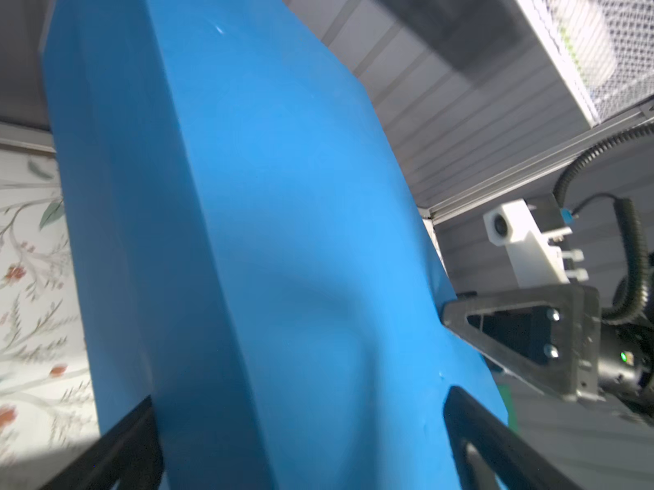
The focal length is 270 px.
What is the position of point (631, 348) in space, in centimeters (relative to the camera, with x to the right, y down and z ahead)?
(23.5, 7.6, 23.1)

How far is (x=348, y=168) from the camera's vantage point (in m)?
0.166

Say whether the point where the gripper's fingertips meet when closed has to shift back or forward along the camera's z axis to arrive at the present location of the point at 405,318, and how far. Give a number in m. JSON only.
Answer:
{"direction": "forward", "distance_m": 0.057}

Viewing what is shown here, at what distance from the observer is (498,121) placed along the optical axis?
0.481 m

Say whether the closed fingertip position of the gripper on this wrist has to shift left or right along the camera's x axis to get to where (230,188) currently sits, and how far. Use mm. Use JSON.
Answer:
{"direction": "left", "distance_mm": 22}

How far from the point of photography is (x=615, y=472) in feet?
1.793

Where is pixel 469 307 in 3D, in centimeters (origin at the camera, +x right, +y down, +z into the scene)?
(10.3, 4.3, 20.9)

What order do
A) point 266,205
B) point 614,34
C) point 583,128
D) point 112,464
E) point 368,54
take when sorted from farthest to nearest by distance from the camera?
1. point 583,128
2. point 368,54
3. point 614,34
4. point 266,205
5. point 112,464

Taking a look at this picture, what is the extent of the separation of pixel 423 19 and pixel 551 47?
0.153m

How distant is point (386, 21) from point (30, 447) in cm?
47.8

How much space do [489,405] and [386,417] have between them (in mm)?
175

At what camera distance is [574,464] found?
58.4 centimetres

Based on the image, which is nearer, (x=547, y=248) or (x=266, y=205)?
(x=266, y=205)

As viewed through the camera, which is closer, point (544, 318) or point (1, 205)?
point (544, 318)

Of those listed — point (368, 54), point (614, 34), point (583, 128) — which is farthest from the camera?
point (583, 128)

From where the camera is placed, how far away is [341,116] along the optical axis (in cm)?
19.3

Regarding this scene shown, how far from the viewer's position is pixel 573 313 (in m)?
0.190

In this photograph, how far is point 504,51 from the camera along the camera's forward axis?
0.348m

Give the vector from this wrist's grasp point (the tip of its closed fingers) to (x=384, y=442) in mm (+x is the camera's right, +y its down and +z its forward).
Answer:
(26, 14, 2)

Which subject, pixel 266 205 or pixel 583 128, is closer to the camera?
pixel 266 205

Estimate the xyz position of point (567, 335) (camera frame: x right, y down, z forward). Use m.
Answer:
(0.154, 0.055, 0.189)

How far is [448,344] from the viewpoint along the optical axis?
19.9 centimetres

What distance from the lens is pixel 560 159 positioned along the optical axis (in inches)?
24.92

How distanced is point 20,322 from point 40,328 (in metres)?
0.015

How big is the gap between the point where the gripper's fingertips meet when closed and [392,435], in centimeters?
3.5

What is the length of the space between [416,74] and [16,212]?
0.455 meters

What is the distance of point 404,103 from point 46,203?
1.435ft
